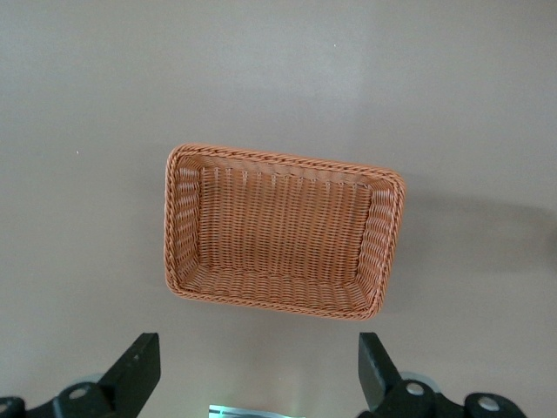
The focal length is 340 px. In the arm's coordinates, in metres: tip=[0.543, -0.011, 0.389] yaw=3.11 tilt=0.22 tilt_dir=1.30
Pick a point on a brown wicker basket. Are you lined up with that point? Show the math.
Brown wicker basket: pixel (278, 157)
Where the gripper would land: (286, 180)
Gap right in the picture ≈ -0.007 m
Gap up in the picture ≈ 0.044 m
Picture right, in the arm's axes = (cos(yaw), sin(yaw)) = (cos(3.11), sin(3.11)) = (-1.000, 0.032)
Picture up, in the arm's axes = (-sin(yaw), cos(yaw)) = (-0.032, -1.000)
Move = gap right × picture right + gap up × picture up = -0.007 × (-1.000, 0.032) + 0.044 × (-0.032, -1.000) = (0.006, -0.044) m
Goal = tip + move = (0.543, -0.011) + (0.006, -0.044) = (0.549, -0.055) m
Length of the move = √(0.006² + (-0.044)²) = 0.044 m
Lined up (within 0.02 m)? 0.044 ≥ 0.02, so no
